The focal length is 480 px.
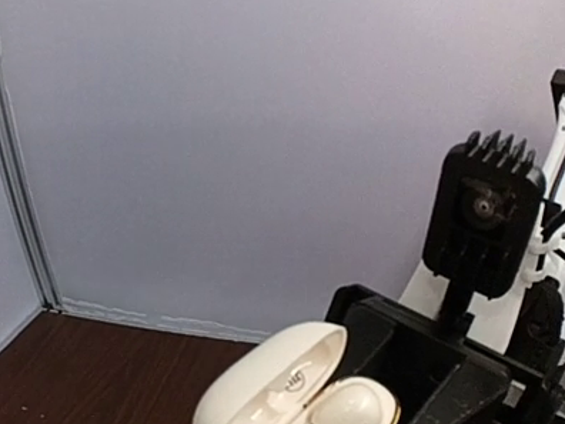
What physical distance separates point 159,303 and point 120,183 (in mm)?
217

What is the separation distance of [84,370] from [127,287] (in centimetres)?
18.1

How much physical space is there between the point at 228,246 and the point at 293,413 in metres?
0.592

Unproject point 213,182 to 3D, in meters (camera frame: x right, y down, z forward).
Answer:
(-0.097, -0.042, 0.667)

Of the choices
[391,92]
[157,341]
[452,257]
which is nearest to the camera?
[452,257]

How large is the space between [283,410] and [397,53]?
0.507m

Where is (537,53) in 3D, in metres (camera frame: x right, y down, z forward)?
(0.306, -0.187, 0.499)

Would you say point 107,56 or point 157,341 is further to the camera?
point 157,341

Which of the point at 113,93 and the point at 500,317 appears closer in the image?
the point at 500,317

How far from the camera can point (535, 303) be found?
27.1cm

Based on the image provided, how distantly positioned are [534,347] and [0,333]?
793 mm

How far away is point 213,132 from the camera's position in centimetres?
63.6

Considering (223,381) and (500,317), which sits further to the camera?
(500,317)

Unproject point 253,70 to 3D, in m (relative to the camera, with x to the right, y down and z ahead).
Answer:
(-0.036, -0.179, 0.591)

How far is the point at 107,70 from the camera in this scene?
0.634 metres

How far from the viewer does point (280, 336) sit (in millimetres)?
123

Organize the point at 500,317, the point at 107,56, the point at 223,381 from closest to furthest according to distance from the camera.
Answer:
1. the point at 223,381
2. the point at 500,317
3. the point at 107,56

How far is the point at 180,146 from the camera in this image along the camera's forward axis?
2.155 ft

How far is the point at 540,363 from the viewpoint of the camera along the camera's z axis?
0.845 feet

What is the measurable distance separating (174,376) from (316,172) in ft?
1.115

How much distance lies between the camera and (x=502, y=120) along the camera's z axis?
1.779 ft

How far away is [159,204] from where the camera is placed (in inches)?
27.70

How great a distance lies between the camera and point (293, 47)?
1.860 ft
